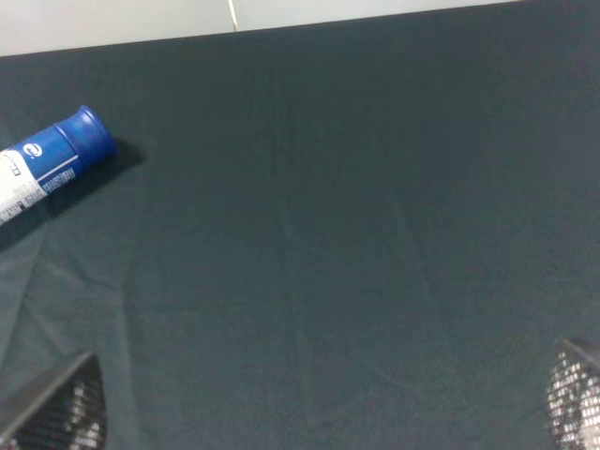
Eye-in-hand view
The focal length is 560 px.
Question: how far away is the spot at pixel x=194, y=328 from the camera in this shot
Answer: 15.9 inches

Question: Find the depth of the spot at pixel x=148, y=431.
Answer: 14.1 inches

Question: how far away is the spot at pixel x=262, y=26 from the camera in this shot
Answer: 27.0 inches

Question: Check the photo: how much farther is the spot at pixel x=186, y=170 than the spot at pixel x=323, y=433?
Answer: 6.6 inches

